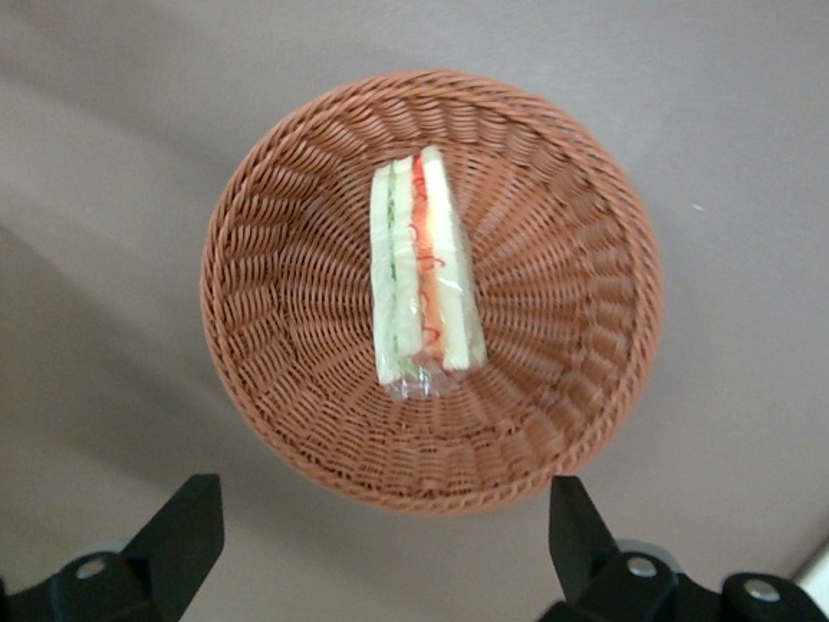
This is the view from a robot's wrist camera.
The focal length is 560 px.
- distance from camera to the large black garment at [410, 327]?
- I can't find the large black garment in this picture.
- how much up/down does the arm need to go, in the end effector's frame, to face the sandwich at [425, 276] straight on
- Up by 44 mm.
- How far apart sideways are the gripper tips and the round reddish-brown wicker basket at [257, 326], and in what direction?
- Left by 109 mm.
